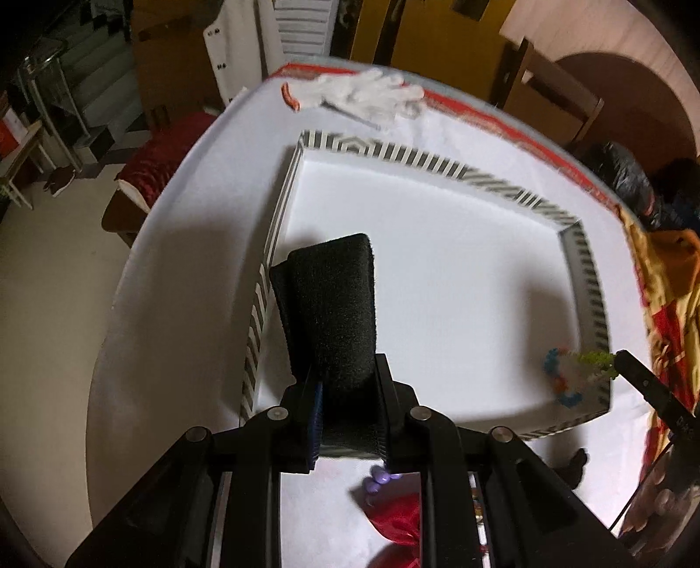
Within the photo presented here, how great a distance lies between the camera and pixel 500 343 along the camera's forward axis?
0.196 m

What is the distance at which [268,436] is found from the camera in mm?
64

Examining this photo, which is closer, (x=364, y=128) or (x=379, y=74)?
(x=364, y=128)

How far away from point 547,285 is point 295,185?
26.6cm

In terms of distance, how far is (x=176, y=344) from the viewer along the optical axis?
154mm

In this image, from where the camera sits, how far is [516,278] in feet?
0.724

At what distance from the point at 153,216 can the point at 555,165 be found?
59.7cm

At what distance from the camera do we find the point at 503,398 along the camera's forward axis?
0.180 m

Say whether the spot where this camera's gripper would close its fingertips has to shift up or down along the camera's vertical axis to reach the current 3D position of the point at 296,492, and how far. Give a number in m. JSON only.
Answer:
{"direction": "down", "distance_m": 0.094}

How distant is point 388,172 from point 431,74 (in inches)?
28.64

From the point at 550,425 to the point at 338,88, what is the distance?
442 mm

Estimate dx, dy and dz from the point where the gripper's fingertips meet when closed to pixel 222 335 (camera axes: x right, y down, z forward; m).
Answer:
(-0.085, -0.007, 0.033)

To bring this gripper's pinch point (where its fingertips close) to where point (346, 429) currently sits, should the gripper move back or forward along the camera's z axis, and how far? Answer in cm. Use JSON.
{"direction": "back", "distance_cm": 2.9}

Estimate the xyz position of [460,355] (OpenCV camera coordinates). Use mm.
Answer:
(82, 46, 186)

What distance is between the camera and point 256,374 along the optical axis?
14.8 centimetres

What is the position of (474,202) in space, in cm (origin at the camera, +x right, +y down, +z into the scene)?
(12.5, -9.3, 24.2)

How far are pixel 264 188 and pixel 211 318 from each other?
116 millimetres

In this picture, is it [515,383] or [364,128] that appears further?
[364,128]

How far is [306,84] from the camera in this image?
264mm

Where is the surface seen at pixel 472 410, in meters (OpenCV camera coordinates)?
(0.091, 0.087, 0.173)

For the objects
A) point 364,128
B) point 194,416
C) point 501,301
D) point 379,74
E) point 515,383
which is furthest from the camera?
point 379,74

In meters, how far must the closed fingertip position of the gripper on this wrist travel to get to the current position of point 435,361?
0.080

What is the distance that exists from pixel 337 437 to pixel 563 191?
47.4cm

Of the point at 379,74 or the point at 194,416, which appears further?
the point at 379,74

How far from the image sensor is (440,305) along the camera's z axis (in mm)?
196

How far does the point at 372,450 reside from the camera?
0.354 feet

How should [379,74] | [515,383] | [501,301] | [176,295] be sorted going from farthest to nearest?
[379,74]
[501,301]
[515,383]
[176,295]
